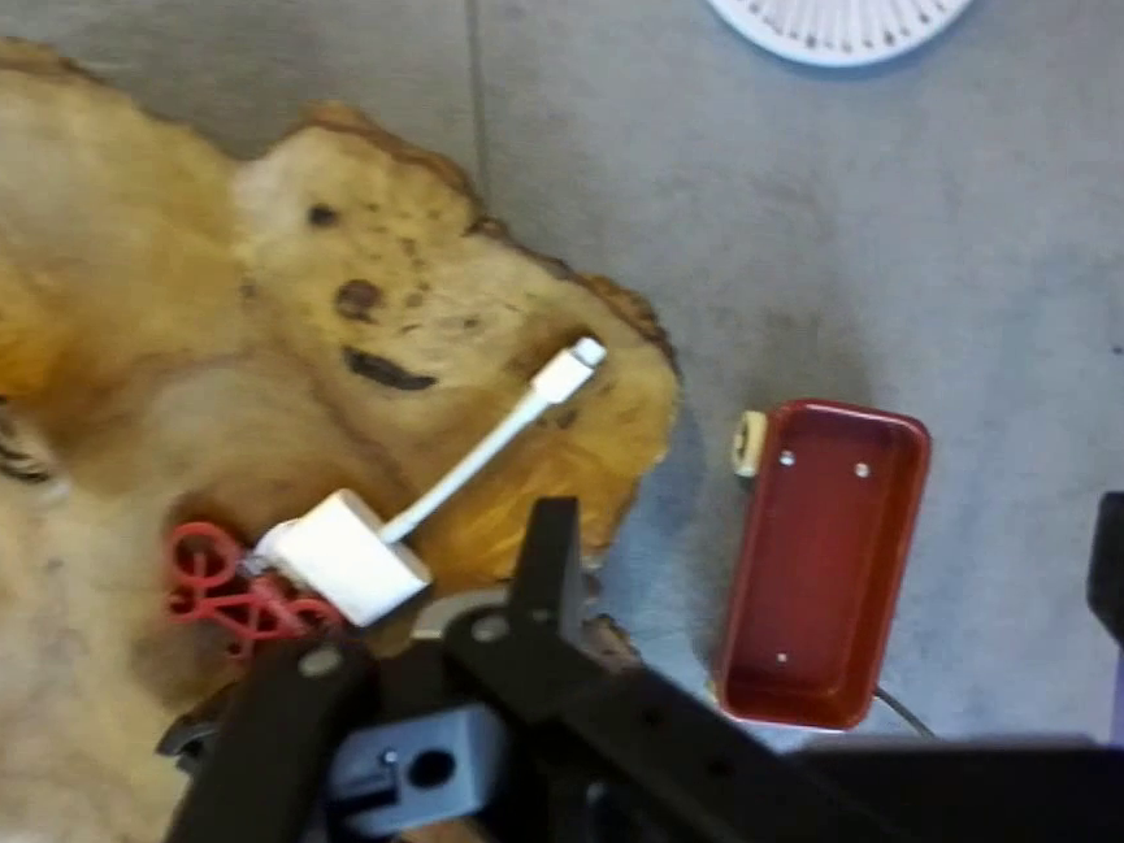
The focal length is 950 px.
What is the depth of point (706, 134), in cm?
28.8
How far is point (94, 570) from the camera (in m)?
0.273
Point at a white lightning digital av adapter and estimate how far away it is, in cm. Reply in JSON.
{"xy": [347, 559], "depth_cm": 27.7}
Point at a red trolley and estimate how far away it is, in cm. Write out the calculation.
Location: (828, 564)
Opposite edges: (739, 552), (900, 579)
Apparent size = sqrt((900 - 739)^2 + (579 - 552)^2) = 163 px
Real size: about 5.6 cm
Distance = focal length * real size / apparent size = 950 * 5.6 / 163 = 32.6 cm
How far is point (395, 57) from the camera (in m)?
0.270
